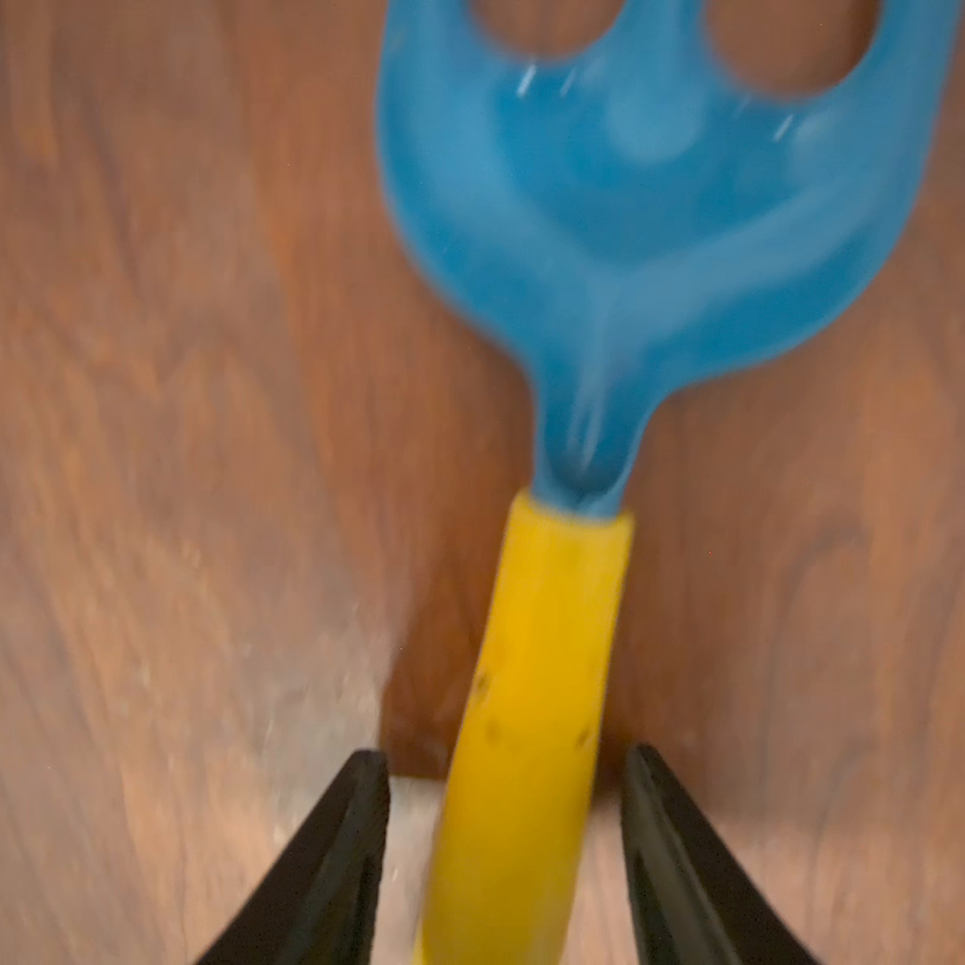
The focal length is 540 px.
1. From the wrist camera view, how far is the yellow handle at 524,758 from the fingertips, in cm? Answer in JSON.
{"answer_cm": 2.2}
